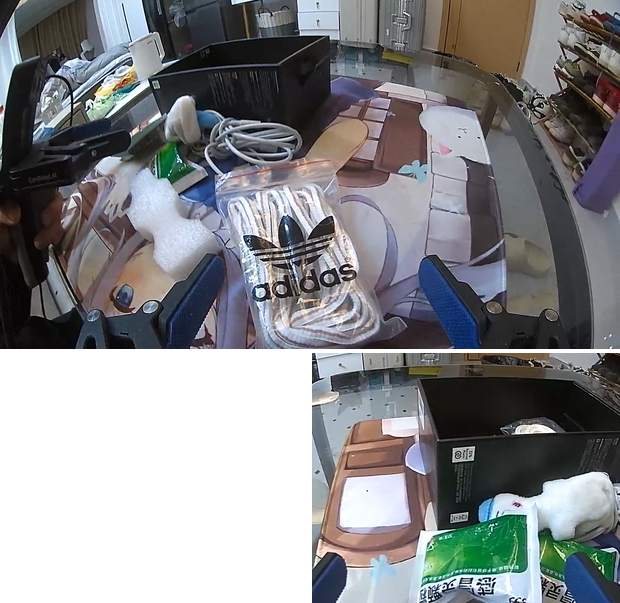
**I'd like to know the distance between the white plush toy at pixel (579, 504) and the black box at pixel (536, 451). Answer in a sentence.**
The Euclidean distance from the white plush toy at pixel (579, 504) to the black box at pixel (536, 451) measures 4.2 centimetres.

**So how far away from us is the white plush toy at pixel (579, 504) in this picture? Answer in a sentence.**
Measured from the camera, the white plush toy at pixel (579, 504) is 14.4 centimetres away.

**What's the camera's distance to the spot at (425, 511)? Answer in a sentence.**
The spot at (425, 511) has a depth from the camera of 19.7 centimetres.

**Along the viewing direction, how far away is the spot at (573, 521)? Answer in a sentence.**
The camera depth at the spot at (573, 521) is 14.6 centimetres.

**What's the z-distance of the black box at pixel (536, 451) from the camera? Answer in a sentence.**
The image puts the black box at pixel (536, 451) at a depth of 15.8 centimetres.

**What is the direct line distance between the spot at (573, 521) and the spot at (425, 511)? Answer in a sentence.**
The distance of the spot at (573, 521) from the spot at (425, 511) is about 10.8 centimetres.

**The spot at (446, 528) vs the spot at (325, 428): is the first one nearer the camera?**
Yes.

